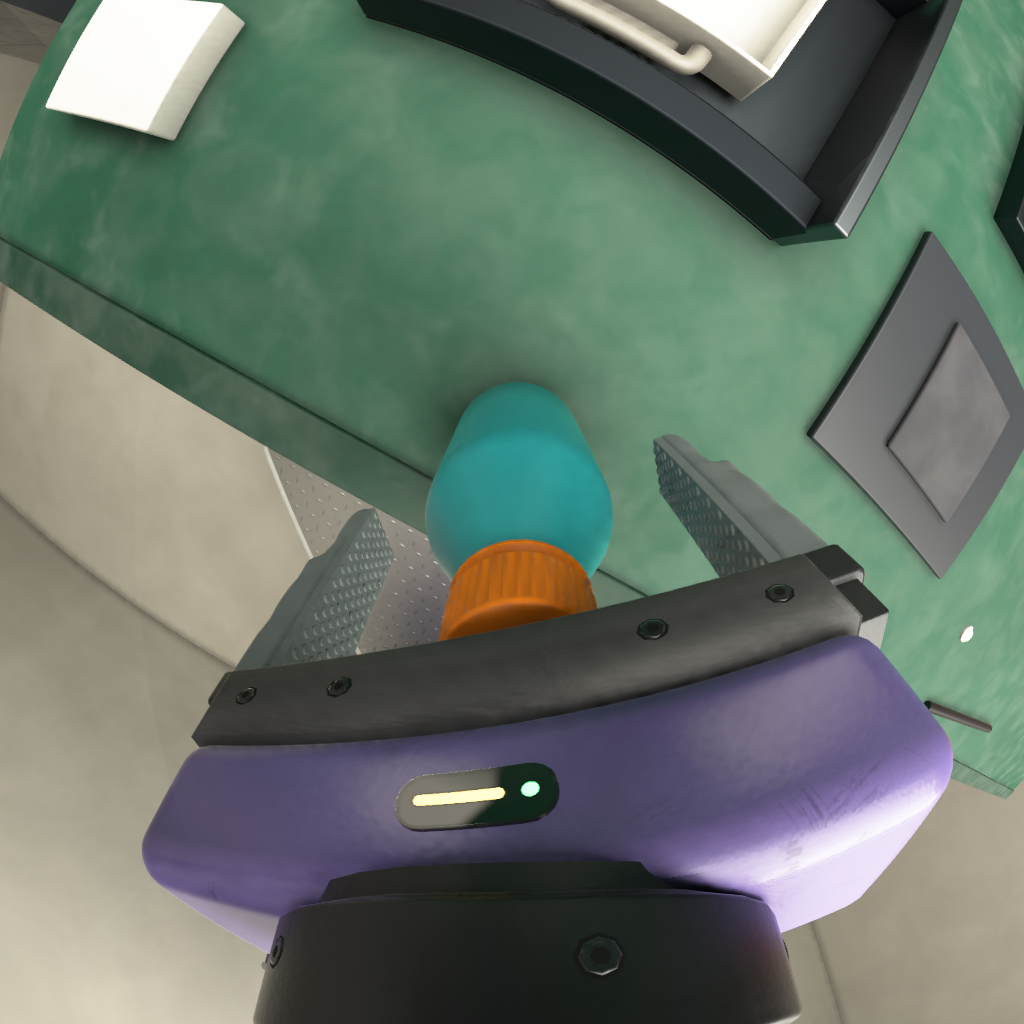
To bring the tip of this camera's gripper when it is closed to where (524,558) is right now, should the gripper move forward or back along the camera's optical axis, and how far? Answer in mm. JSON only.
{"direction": "back", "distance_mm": 88}

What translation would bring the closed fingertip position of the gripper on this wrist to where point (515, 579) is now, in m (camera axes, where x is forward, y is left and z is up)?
(-0.096, 0.001, -0.017)

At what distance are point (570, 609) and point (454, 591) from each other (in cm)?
2.6

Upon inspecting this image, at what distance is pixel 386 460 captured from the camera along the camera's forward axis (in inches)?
9.33

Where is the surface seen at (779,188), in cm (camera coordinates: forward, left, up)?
(14.9, -11.3, 13.7)

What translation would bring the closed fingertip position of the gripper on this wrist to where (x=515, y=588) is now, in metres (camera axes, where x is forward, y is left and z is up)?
(-0.098, 0.002, -0.018)

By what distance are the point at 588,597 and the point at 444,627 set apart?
2.9 centimetres

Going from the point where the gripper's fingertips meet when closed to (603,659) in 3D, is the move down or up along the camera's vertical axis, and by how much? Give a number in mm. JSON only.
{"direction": "down", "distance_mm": 25}

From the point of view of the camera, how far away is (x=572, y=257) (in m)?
0.200

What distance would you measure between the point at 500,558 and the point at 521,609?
16mm

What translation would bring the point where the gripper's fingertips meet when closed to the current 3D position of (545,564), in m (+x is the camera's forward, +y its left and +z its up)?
(-0.090, -0.005, -0.015)

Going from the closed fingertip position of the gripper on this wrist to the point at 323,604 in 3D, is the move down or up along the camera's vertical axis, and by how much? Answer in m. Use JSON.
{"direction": "down", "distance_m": 0.031}

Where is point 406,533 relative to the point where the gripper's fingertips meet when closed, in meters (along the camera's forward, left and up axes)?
(0.781, 0.218, -0.048)

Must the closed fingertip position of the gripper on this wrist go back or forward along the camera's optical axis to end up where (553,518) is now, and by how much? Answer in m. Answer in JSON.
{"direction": "back", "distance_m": 0.068}

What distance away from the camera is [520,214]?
192 mm

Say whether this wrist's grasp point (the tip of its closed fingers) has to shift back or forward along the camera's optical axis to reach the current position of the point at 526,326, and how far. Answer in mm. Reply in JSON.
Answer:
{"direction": "forward", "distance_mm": 29}

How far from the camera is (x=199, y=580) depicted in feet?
4.116

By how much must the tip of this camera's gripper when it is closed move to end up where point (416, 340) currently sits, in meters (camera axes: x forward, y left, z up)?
(0.031, 0.048, 0.078)

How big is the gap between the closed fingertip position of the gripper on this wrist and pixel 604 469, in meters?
0.076

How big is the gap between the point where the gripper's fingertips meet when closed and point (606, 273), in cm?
11.6
